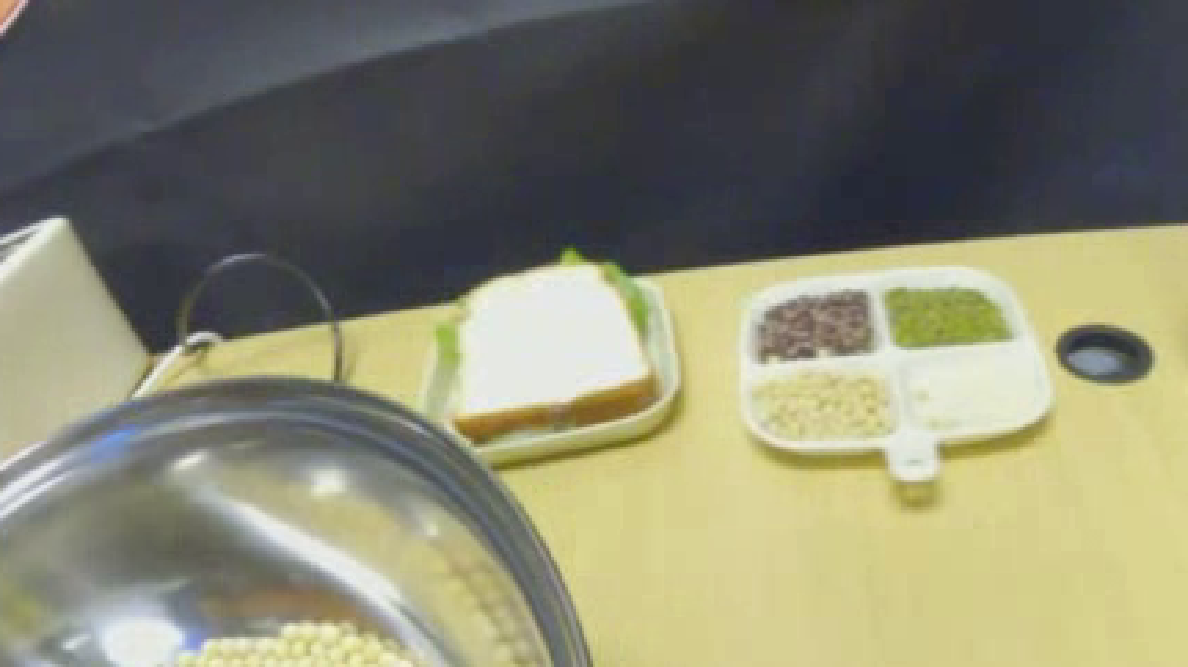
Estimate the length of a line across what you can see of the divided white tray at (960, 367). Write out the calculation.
True size ≈ 16.2 cm
Edges: (739, 386), (1049, 367)
Size in pixels = sqrt((1049 - 739)^2 + (386 - 367)^2) = 311 px
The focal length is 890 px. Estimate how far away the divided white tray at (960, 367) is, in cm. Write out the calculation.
Distance from the camera = focal length * true size / size in pixels = 890 * 16.2 / 311 = 46.4 cm
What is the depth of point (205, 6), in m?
0.531
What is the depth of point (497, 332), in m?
0.491
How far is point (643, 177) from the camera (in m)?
0.653
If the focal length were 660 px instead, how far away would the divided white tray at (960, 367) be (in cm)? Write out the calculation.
Distance from the camera = focal length * true size / size in pixels = 660 * 16.2 / 311 = 34.4 cm
